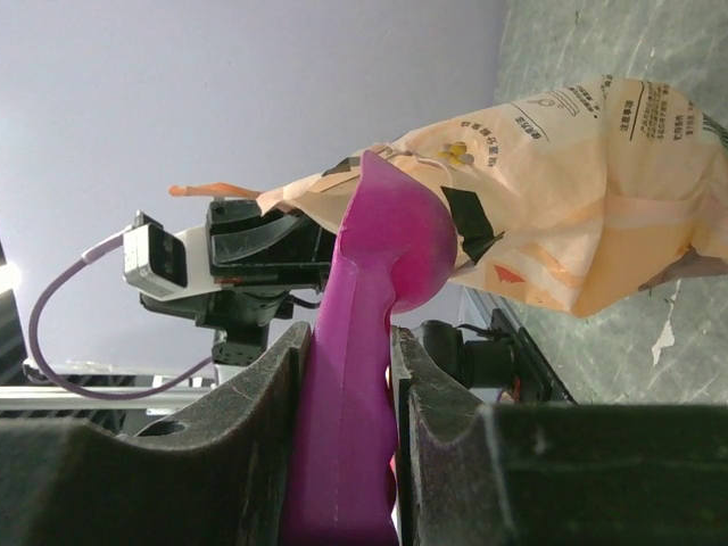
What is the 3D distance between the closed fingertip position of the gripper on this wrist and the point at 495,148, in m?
0.12

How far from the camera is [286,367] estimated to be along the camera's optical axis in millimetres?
105

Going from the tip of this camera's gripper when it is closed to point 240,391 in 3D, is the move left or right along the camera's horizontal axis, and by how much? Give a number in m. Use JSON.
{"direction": "left", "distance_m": 0.020}

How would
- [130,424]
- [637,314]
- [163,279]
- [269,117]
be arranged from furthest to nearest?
[130,424]
[269,117]
[637,314]
[163,279]

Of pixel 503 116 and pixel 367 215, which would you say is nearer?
pixel 367 215

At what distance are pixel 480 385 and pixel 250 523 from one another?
589 millimetres

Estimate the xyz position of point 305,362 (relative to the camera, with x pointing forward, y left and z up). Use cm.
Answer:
(11.7, 1.4, -2.1)

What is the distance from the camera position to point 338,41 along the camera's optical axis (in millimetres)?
753

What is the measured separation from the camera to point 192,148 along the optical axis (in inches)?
32.47

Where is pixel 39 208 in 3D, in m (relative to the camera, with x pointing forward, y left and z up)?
(0.880, 0.577, 0.114)

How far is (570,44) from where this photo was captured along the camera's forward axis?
1.691 feet

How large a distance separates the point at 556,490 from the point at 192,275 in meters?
0.39

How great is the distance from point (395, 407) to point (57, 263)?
3.278 feet

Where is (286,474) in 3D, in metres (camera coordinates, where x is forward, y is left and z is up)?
(0.091, 0.014, -0.037)

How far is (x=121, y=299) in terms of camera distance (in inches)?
37.70

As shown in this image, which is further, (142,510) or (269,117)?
(269,117)

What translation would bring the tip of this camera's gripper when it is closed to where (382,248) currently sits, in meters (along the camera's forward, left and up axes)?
(0.015, -0.009, 0.026)

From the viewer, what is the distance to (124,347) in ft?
3.30

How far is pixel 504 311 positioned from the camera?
0.71 m

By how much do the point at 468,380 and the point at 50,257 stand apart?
2.590 feet

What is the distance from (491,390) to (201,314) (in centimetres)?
38.7

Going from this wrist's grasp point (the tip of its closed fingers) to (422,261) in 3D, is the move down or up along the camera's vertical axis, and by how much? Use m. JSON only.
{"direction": "up", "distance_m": 0.022}

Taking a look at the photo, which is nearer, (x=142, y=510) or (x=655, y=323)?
(x=142, y=510)

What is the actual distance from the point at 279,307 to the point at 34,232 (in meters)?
0.68

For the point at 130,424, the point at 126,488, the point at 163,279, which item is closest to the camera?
the point at 126,488

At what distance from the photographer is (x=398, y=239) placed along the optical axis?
0.17 meters

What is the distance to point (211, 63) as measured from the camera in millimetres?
770
